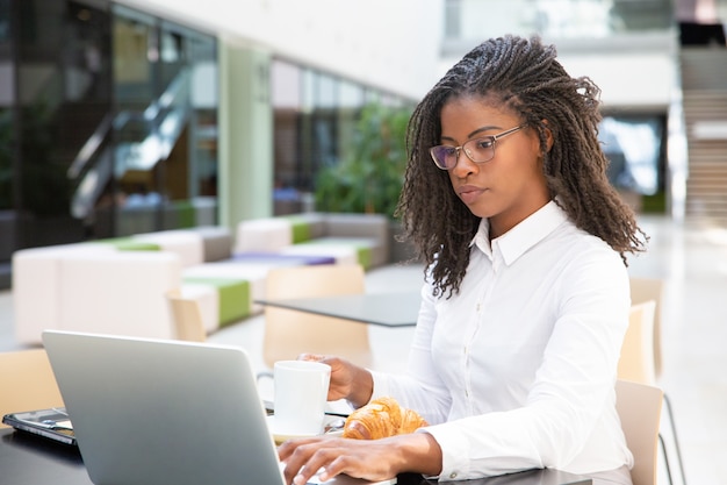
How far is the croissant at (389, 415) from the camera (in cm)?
141.6
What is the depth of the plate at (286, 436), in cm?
142.3
